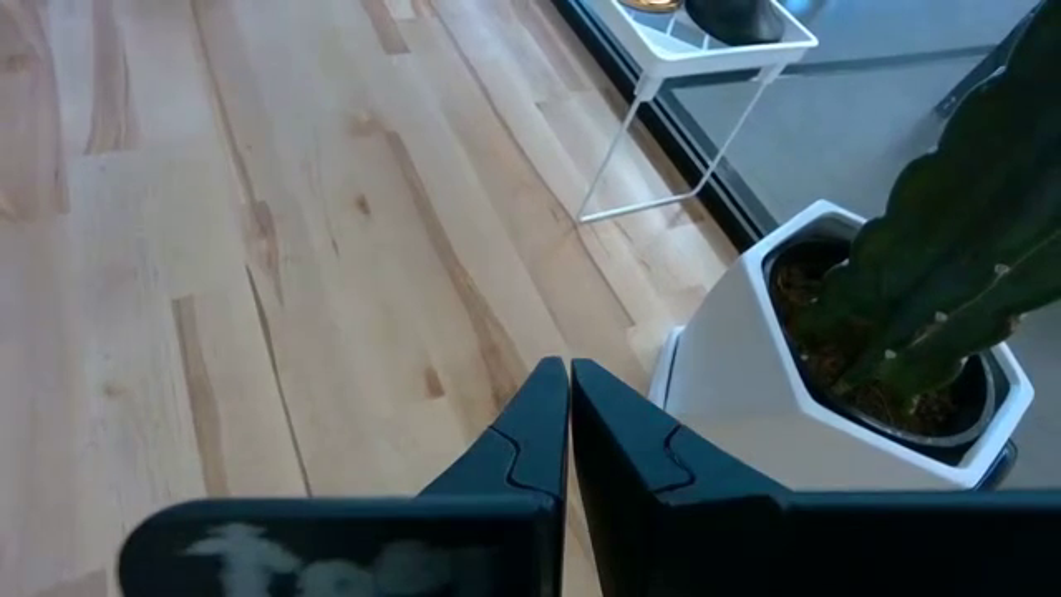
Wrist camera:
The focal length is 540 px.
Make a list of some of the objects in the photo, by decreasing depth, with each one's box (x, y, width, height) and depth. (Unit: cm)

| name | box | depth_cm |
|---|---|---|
| white metal side table | [577, 0, 240, 224] | 30.5 |
| white hexagonal planter | [663, 201, 370, 288] | 25.4 |
| black round pot | [764, 239, 234, 225] | 24.5 |
| green cactus | [792, 0, 269, 400] | 18.5 |

